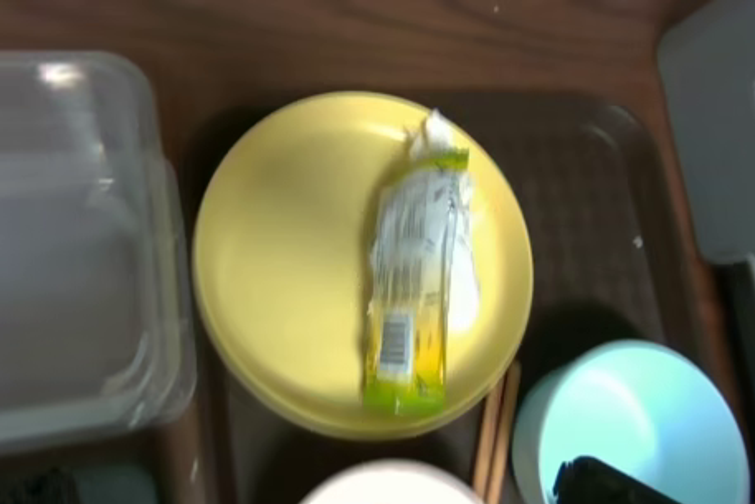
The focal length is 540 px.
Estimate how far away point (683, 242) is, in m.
0.35
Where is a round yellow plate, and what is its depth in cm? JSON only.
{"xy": [286, 220], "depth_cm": 29.9}
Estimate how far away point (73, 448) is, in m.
0.26
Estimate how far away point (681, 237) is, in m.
0.34
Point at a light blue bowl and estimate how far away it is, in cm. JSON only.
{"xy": [628, 407], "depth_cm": 31.5}
